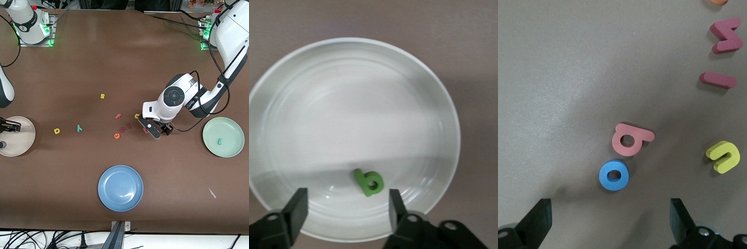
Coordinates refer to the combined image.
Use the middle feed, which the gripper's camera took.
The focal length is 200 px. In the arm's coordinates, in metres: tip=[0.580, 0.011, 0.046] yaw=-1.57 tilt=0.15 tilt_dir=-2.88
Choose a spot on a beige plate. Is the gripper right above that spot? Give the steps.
Beige plate: pixel (351, 103)
Where the gripper would land: (350, 171)
Error right in the picture ≈ 0.003 m
Error up in the picture ≈ 0.071 m
Picture right, in the arm's axes = (cos(yaw), sin(yaw)) = (cos(-1.57), sin(-1.57)) = (0.001, -1.000)
Picture up, in the arm's axes = (-sin(yaw), cos(yaw)) = (1.000, 0.001)
Move = error right × picture right + error up × picture up = 0.003 × (0.001, -1.000) + 0.071 × (1.000, 0.001) = (0.071, -0.003) m
Goal = tip + move = (0.580, 0.011) + (0.071, -0.003) = (0.651, 0.008) m
Length of the move = √(0.071² + (-0.003)²) = 0.071 m
Lined up (within 0.02 m)? 0.071 ≥ 0.02, so no
